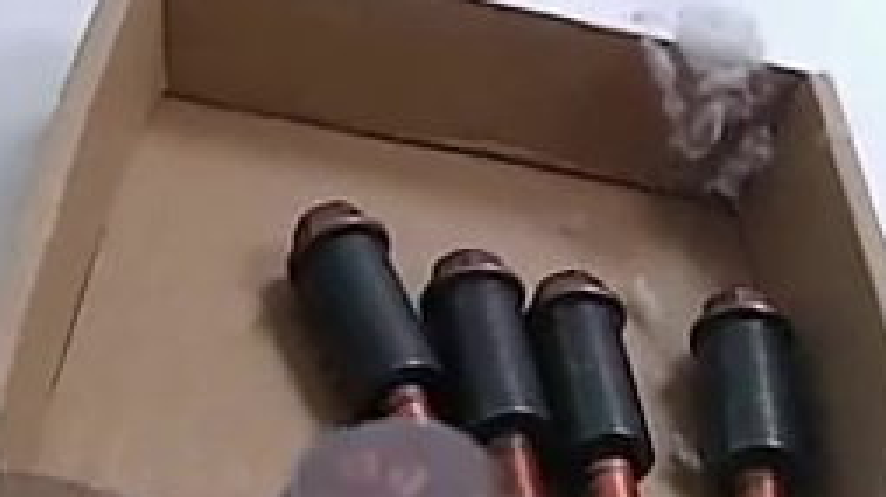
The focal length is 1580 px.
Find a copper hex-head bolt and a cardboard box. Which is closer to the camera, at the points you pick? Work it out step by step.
Copper hex-head bolt: at (744, 341), depth ≈ 32.9 cm
Cardboard box: at (243, 89), depth ≈ 37.3 cm
Depths: 32.9 < 37.3
Closer: copper hex-head bolt
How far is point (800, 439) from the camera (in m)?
0.315
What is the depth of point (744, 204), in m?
0.390
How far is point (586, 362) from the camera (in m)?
0.318
